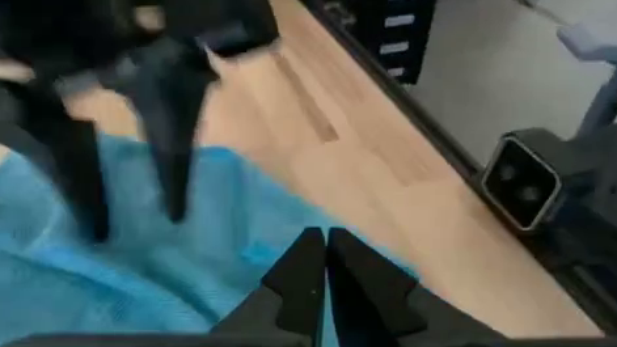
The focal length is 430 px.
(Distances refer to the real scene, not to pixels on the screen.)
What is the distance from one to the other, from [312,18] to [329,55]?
8.9cm

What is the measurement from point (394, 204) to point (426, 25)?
0.464 m

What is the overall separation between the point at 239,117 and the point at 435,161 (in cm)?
15.7

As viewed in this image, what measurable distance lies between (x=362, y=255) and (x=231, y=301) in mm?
138

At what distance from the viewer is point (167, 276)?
0.720 ft

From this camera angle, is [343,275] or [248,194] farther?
[248,194]

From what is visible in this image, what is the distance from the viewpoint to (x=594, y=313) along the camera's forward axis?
0.226m

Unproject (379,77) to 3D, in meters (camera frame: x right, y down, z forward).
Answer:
(0.065, -0.089, 0.396)

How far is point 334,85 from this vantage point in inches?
15.15

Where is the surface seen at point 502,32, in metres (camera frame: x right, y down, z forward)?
(0.883, -0.646, 1.970)

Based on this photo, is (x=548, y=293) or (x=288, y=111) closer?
(x=548, y=293)

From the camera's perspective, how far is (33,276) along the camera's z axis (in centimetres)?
21.8

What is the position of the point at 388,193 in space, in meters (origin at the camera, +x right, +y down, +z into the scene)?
(0.053, 0.013, 0.287)

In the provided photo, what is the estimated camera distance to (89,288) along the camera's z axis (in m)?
0.213

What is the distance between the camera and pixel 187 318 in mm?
201

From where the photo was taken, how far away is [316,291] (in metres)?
0.071

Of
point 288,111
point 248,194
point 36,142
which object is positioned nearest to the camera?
point 36,142

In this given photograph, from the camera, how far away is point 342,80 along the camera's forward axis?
391mm

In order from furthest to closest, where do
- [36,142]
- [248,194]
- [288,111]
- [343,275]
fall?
1. [288,111]
2. [248,194]
3. [36,142]
4. [343,275]

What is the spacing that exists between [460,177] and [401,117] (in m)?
0.076

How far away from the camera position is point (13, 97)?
20.3 cm

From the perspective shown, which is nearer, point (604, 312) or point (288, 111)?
point (604, 312)

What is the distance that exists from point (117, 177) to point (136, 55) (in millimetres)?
114
